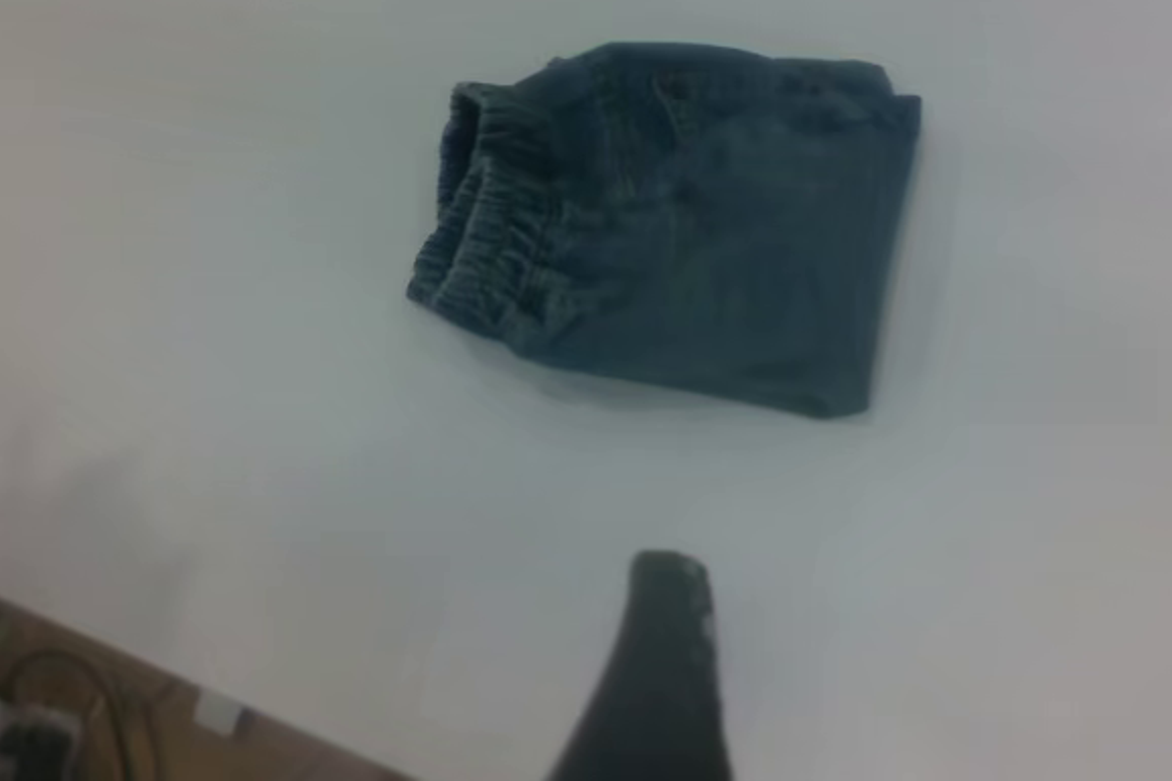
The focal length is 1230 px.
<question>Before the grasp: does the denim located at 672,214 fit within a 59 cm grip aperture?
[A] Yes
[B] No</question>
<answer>A</answer>
